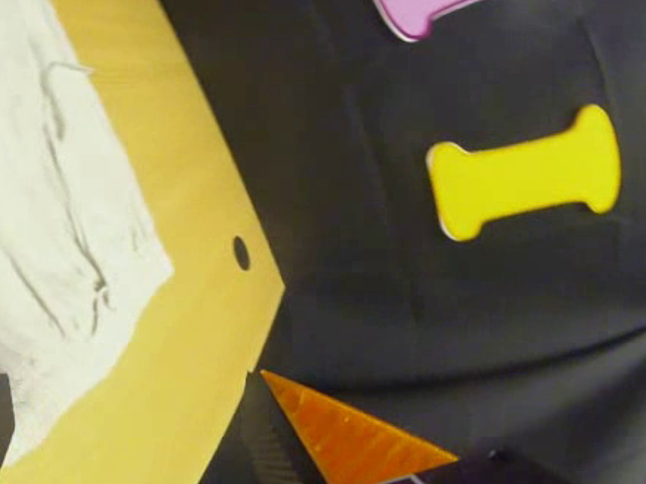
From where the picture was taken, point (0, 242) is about 25.8 cm away.
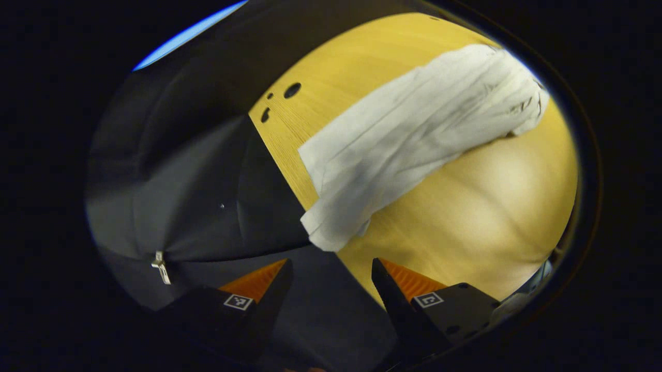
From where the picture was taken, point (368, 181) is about 18.6 cm away.
